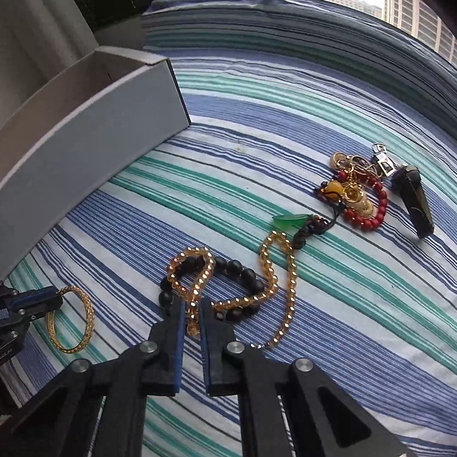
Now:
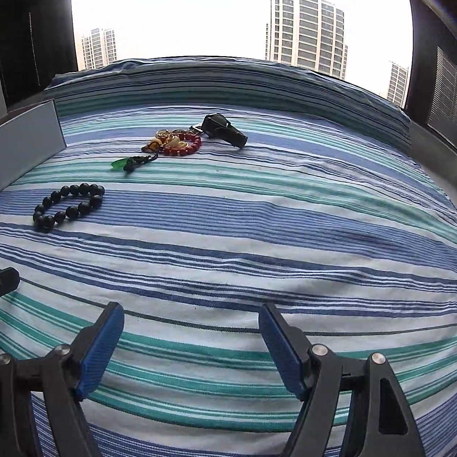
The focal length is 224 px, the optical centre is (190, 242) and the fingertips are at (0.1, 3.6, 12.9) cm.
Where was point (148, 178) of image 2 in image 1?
[320, 275]
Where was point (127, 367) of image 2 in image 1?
out of view
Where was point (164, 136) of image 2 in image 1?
[344, 173]
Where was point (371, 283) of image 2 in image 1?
out of view
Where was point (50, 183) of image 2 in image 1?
[176, 213]
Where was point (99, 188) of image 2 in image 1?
[259, 286]
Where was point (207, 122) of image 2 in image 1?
[400, 176]
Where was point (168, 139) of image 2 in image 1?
[351, 187]
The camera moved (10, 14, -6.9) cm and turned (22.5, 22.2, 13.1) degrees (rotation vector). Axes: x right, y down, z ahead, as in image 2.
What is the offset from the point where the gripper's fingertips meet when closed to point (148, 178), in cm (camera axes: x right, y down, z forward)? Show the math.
In image 1: (320, 275)
Lens distortion: significant, but it mostly cancels in the depth
Corrected for the turn = (320, 275) rotated by (-22.5, -22.2, -13.1) degrees = (243, 342)
Shift in y = 342 - 178 = 164 px
Pixels from centre = 342 - 242 = 100 px
Depth = (focal length * move down - pixels from centre * move ahead) / shift = (224 * 14 - 100 * (-6.9)) / 164 = (3136 - (-690)) / 164 = 3826 / 164 = 23.3 cm
Right of the camera ~ -4.6 cm
Down from the camera ~ -6.9 cm
Offset = (right, down, depth) - fingertips = (-4.6, -6.9, 23.3) - (0.1, 3.6, 12.9) = (-4.7, -10.5, 10.4) cm
Is that point where the fingertips would close? no
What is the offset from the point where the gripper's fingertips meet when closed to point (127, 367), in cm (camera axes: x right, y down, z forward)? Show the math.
In image 1: out of view, so can't triangulate
Depth ~ 11.1 cm
Right of the camera ~ -3.6 cm
Down from the camera ~ 7.2 cm
Offset = (right, down, depth) - fingertips = (-3.6, 7.2, 11.1) - (0.1, 3.6, 12.9) = (-3.7, 3.6, -1.8) cm
Is that point where the fingertips would close? no
